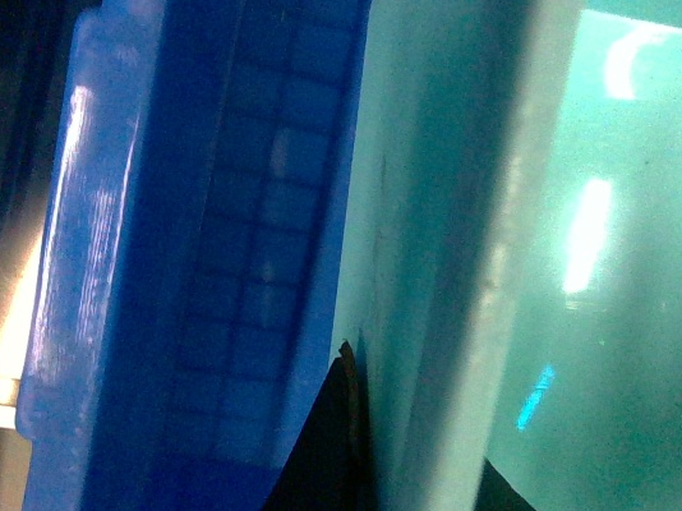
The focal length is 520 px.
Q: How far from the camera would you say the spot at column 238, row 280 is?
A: Around 33.0 cm
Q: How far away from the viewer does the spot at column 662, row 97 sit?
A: Around 16.1 cm
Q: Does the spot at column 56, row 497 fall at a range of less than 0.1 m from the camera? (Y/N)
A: N
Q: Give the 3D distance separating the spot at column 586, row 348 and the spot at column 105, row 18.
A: Around 17.2 cm
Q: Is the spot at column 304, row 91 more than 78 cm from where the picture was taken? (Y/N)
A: N
